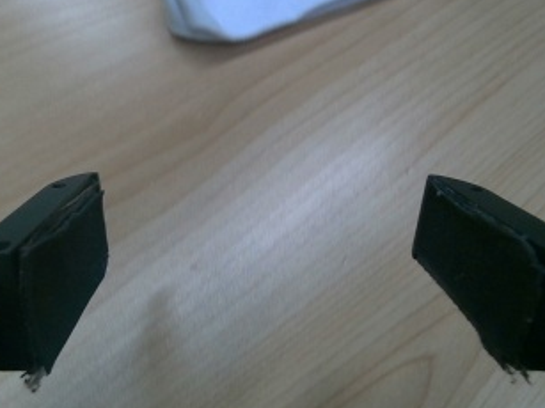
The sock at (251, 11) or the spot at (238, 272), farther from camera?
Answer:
The sock at (251, 11).
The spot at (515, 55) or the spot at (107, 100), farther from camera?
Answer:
The spot at (515, 55).
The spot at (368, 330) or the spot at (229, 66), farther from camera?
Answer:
The spot at (229, 66).
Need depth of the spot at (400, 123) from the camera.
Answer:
0.181m.
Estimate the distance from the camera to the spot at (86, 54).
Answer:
0.182m.
